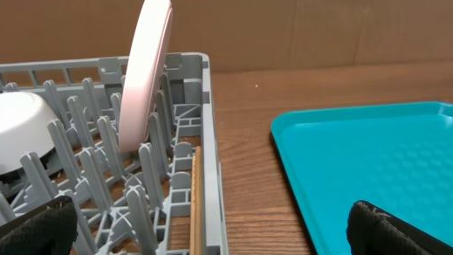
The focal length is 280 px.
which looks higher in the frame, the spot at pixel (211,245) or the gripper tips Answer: the gripper tips
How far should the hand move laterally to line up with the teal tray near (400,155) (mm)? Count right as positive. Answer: 234
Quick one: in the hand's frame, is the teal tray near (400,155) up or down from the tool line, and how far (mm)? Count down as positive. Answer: 133
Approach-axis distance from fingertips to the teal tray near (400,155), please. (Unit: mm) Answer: 223
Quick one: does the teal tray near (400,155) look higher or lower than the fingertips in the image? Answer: higher
